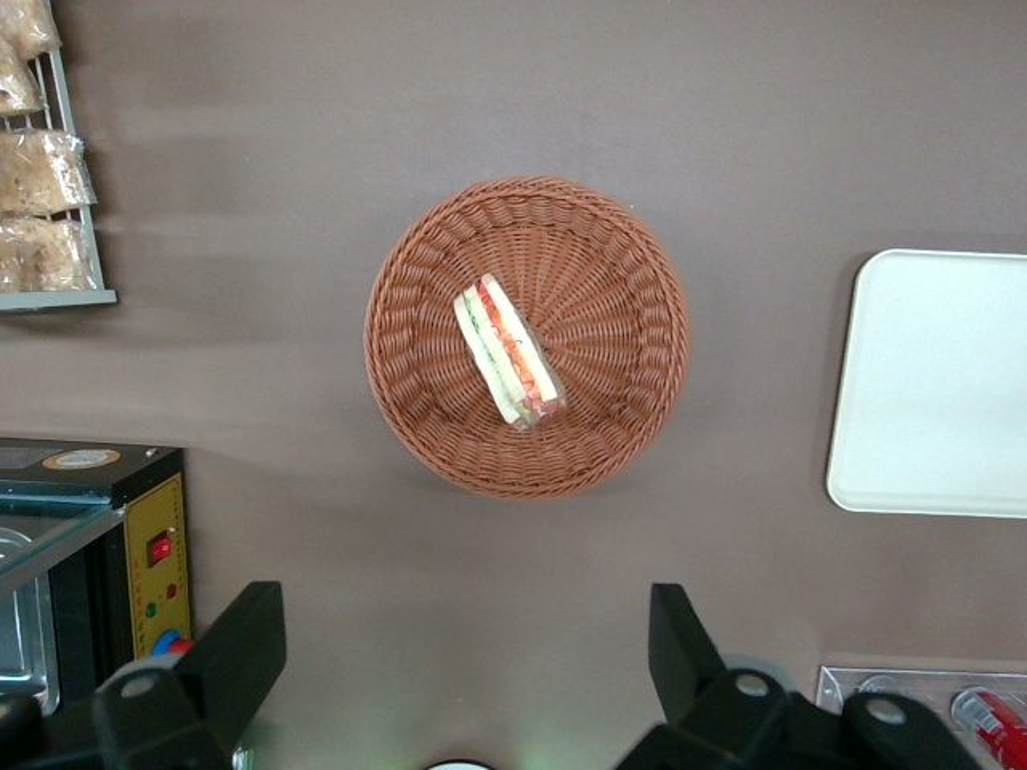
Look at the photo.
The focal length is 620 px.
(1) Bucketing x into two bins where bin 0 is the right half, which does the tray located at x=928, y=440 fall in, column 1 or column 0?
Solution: Column 0.
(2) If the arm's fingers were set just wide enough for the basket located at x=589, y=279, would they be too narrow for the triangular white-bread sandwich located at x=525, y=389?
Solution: No.
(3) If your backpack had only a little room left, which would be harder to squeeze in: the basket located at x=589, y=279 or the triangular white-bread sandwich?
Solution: The basket.
